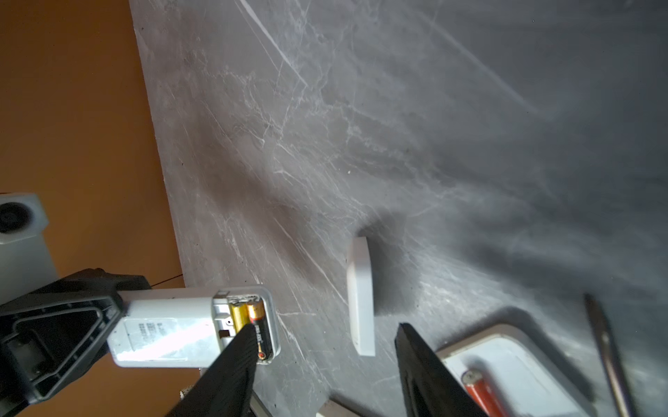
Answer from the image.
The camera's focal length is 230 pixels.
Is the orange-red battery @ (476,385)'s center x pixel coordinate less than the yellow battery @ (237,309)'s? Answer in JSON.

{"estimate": "no"}

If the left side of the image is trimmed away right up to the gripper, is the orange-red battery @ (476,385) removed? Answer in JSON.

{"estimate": "no"}

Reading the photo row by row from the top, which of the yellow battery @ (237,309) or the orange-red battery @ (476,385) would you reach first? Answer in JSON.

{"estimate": "the yellow battery"}

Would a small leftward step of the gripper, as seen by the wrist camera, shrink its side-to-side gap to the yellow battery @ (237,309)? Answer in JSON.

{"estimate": "yes"}

